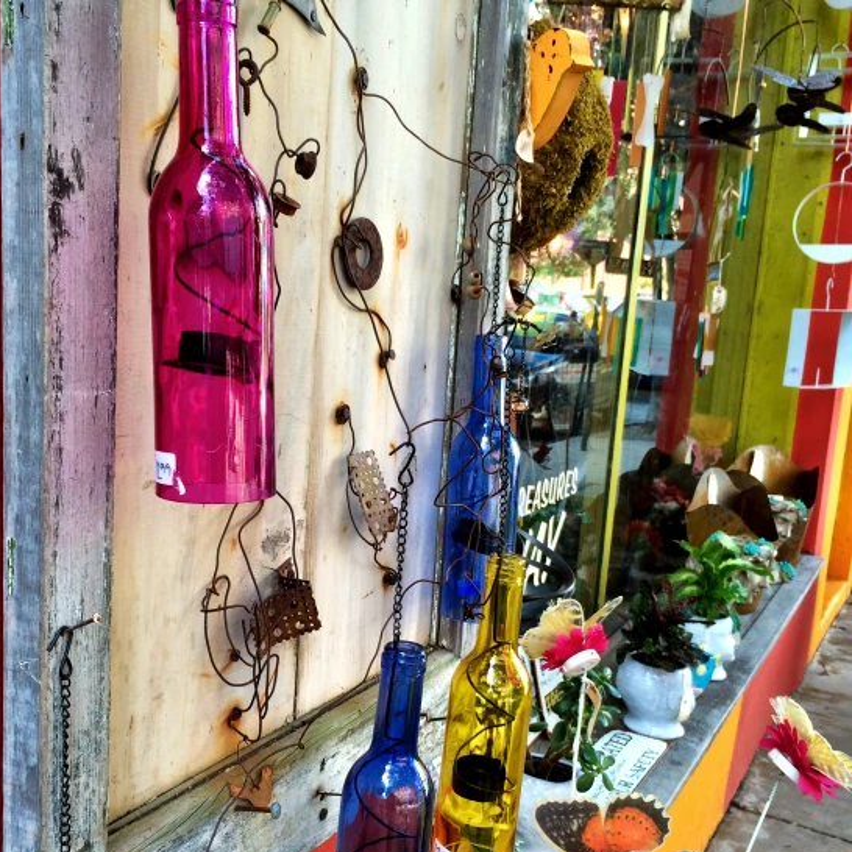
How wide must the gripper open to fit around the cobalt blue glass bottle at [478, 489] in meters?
Approximately 0.06 m
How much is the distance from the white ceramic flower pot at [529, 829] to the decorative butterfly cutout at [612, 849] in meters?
Approximately 0.55 m
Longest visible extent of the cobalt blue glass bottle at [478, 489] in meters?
Approximately 0.26 m
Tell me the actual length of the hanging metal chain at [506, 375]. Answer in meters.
Approximately 0.33 m
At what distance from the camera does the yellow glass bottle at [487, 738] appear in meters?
Approximately 1.31 m
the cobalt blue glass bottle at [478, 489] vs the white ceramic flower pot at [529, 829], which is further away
The white ceramic flower pot
